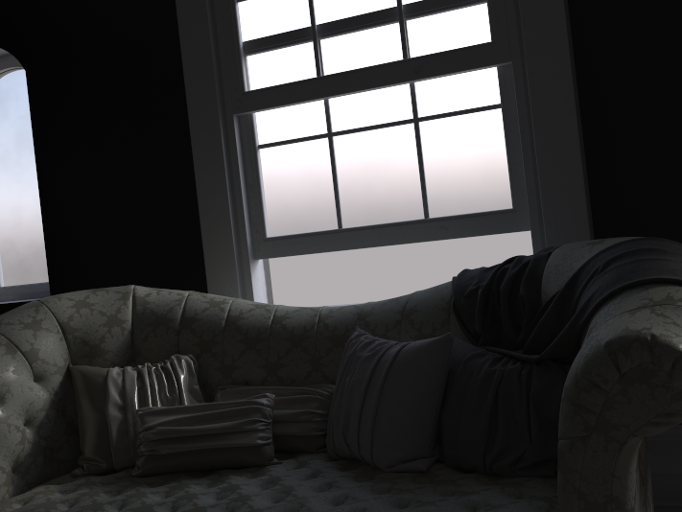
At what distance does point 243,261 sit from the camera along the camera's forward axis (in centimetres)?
417

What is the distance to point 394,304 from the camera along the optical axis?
339 centimetres

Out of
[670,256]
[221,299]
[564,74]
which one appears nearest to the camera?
[670,256]

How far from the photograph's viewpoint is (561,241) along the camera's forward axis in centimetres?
354

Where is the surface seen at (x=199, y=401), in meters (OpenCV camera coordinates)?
(-0.58, 0.59, 3.44)

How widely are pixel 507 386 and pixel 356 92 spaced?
1730mm

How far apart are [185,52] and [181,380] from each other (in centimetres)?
171

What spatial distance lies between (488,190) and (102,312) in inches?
69.2

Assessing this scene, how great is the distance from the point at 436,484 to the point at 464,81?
1884 millimetres

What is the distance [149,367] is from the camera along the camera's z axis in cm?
345

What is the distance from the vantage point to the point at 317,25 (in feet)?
13.0

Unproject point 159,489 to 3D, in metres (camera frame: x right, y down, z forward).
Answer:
(-0.62, 0.80, 2.90)

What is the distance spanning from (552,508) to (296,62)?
2441mm

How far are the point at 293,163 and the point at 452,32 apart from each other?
3.20ft

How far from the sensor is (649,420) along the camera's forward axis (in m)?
1.99

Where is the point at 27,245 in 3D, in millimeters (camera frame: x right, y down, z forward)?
(-1970, -63, 5273)

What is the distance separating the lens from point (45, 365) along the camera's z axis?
338 cm

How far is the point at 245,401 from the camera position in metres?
3.16

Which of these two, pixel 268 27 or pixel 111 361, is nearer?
pixel 111 361

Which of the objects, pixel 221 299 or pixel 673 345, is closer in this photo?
pixel 673 345

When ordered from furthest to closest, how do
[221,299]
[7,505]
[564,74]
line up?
[221,299] → [564,74] → [7,505]

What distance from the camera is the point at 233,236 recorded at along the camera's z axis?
4.15 metres

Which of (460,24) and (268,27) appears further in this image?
(268,27)
